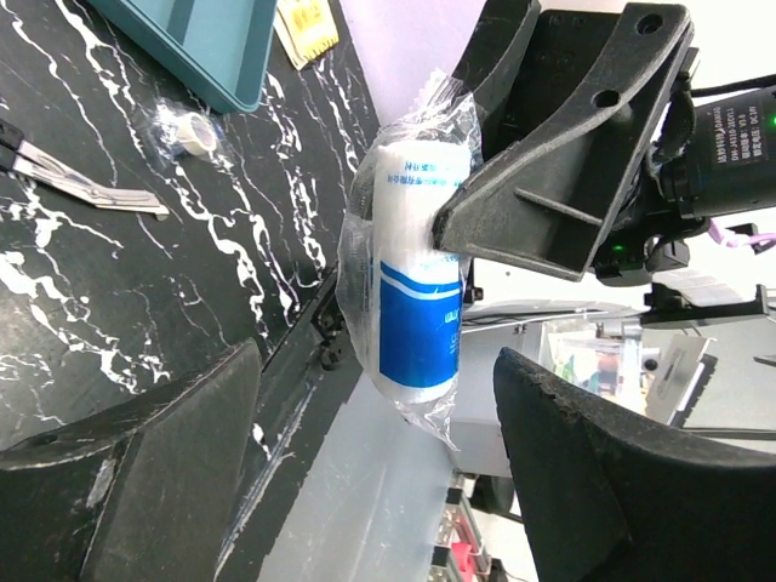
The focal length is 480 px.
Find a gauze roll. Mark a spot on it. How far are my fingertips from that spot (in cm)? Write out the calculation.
Where the fingertips would meet: at (373, 354), depth ≈ 14.9 cm
Gauze roll: at (416, 278), depth ≈ 14.2 cm
Ahead = object depth − fingertip depth = 14.2 − 14.9 = -0.7 cm
Right of the fingertips ≈ 1.3 cm
Down from the fingertips ≈ -2.4 cm
Straight-line distance = √(ahead² + right² + down²) = √((-0.7)² + 1.3² + (-2.4)²) = 2.8 cm
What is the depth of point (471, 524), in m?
0.87
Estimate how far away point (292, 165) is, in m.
0.48
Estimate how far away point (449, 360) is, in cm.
15.6
